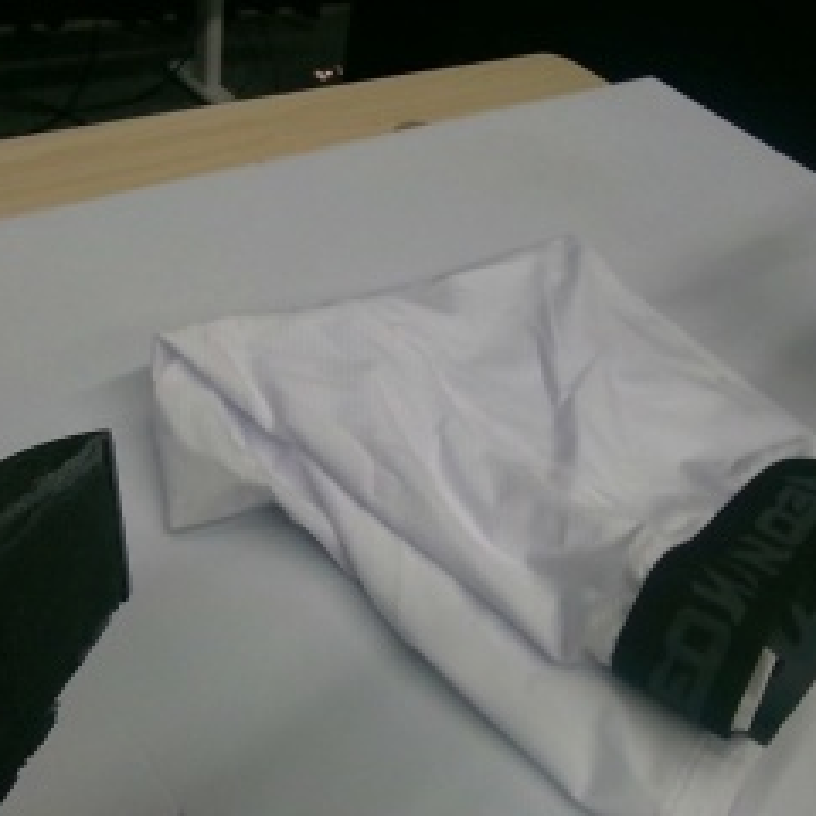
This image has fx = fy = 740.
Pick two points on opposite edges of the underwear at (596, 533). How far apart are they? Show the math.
Physical size ~ 20.9 cm
Edges: (274, 314), (808, 677)
Size in the image = sqrt((808 - 274)**2 + (677 - 314)**2) = 646 px
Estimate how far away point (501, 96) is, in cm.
58.2
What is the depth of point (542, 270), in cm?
37.7
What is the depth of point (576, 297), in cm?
36.6
